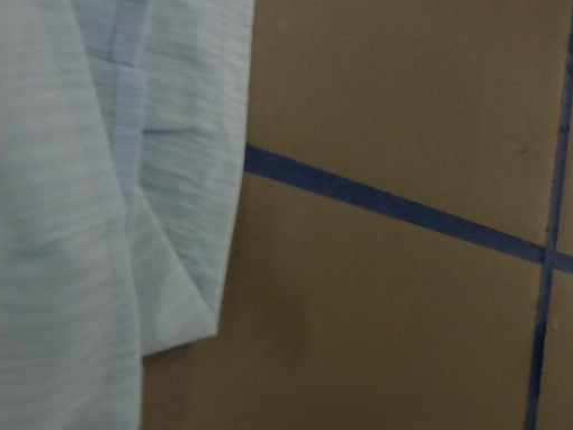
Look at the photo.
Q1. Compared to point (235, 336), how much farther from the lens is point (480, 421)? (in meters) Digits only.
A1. 0.066

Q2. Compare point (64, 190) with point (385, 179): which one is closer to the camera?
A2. point (64, 190)

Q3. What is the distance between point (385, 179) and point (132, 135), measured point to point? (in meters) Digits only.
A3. 0.109

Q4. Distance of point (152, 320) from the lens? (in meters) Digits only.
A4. 0.160

